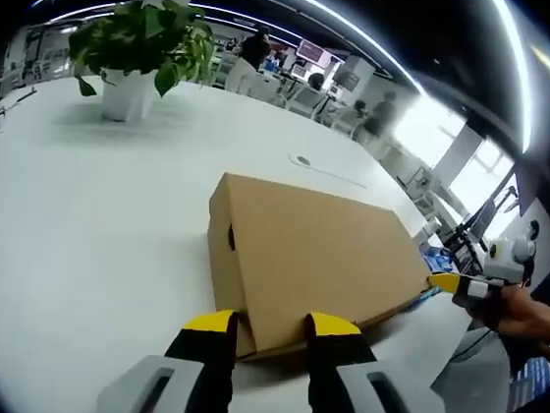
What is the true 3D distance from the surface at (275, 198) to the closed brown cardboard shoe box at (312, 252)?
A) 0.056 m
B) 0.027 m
A)
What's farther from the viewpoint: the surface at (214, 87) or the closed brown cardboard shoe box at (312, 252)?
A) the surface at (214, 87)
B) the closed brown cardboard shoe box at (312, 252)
A)
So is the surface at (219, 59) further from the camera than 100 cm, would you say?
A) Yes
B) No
A)
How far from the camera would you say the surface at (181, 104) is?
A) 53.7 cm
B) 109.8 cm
A)
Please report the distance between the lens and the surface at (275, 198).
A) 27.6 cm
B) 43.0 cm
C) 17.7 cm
C)
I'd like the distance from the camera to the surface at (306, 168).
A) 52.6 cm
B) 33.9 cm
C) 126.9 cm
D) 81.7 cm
A)
